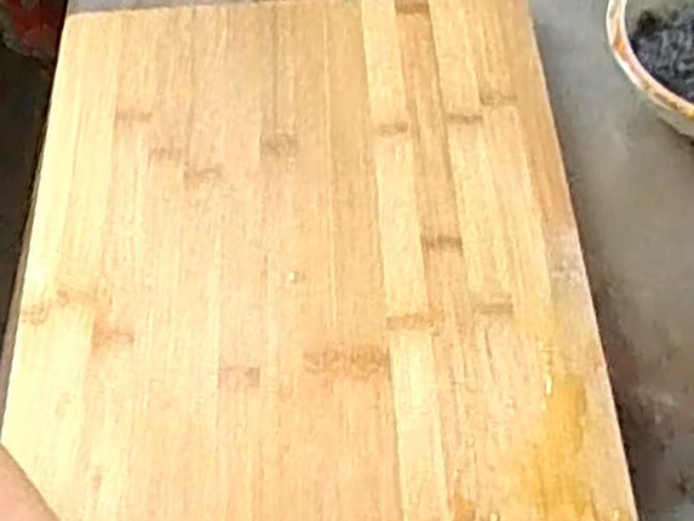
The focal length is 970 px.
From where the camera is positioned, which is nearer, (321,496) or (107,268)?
(321,496)

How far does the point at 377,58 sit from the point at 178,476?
273 millimetres

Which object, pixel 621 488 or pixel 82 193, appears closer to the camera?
pixel 621 488

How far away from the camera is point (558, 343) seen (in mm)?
464

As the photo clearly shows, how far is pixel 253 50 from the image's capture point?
584 mm

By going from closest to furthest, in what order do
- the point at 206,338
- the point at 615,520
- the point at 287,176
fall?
the point at 615,520 < the point at 206,338 < the point at 287,176

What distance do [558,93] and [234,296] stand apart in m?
0.23

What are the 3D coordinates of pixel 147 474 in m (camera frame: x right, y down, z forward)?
(-0.089, 0.096, 0.429)

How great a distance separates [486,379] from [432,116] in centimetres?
16.6

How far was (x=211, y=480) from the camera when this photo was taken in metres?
0.42

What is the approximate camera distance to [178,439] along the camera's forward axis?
43.9cm

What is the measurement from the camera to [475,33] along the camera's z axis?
568mm

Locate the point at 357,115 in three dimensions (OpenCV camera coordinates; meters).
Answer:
(0.006, -0.081, 0.550)

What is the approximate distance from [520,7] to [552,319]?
0.620 ft

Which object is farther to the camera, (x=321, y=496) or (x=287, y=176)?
(x=287, y=176)

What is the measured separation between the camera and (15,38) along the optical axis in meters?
1.69

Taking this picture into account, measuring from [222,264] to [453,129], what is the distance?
15.0 cm

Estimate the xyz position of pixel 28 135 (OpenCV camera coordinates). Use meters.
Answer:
(-0.580, -0.227, 1.778)

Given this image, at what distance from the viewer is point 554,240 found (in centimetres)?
50.1

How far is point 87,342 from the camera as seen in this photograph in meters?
0.48

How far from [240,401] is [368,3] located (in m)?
0.28

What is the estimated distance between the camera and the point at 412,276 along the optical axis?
49.2 centimetres

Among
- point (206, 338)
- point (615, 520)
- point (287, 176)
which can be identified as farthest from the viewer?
point (287, 176)
